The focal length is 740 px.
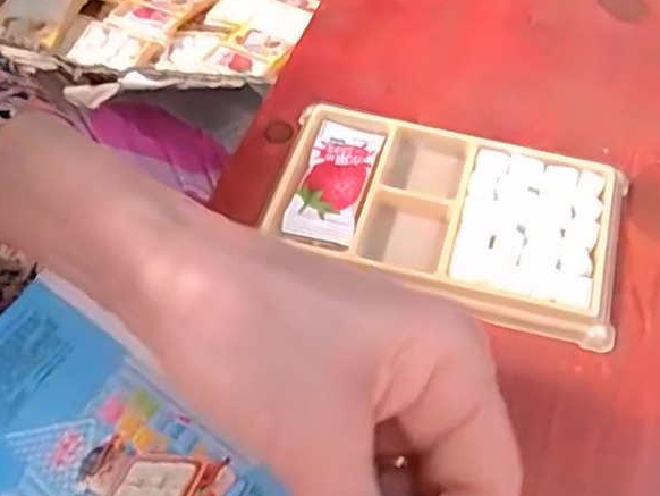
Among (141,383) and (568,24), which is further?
(568,24)

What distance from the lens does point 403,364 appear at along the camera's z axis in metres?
0.186

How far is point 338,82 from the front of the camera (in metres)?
0.334

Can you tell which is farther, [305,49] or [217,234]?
[305,49]

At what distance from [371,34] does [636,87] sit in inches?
5.03

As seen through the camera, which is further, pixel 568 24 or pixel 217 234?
pixel 568 24

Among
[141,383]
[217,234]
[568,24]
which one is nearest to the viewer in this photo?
[217,234]

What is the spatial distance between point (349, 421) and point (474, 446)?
3.1 cm

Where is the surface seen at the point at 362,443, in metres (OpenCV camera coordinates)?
(0.009, 0.047, 0.186)

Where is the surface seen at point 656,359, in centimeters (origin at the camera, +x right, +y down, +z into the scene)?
(11.5, 3.9, 25.3)

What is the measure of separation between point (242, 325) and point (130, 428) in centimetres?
7.8

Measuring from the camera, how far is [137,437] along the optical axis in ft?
0.779

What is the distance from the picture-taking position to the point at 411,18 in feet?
1.157

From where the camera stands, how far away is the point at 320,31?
0.351 m

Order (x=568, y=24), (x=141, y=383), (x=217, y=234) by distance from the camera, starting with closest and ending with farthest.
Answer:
(x=217, y=234) → (x=141, y=383) → (x=568, y=24)

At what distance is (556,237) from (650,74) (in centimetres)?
11.4

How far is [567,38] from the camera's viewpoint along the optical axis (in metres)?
0.339

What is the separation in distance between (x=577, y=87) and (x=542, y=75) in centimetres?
1.7

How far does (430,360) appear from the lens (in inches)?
7.25

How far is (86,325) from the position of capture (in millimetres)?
266

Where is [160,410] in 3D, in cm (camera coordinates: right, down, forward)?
(-4.9, 4.8, 23.9)

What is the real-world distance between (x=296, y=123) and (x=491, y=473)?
18.6cm

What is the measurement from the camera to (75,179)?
226mm
